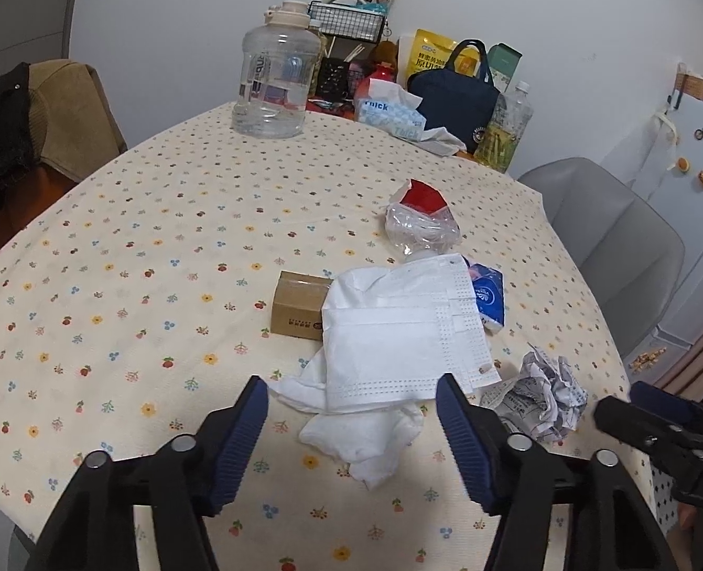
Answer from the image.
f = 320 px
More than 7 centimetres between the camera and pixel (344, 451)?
Yes
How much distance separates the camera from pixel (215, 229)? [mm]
Roughly 256 millimetres from the viewpoint.
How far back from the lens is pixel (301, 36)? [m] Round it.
The camera is 0.36 metres from pixel (301, 36).
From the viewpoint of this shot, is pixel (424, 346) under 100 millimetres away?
No
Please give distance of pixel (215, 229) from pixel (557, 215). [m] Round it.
It's about 0.74 metres.
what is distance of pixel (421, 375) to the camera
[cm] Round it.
It's roughly 16 centimetres from the lens.
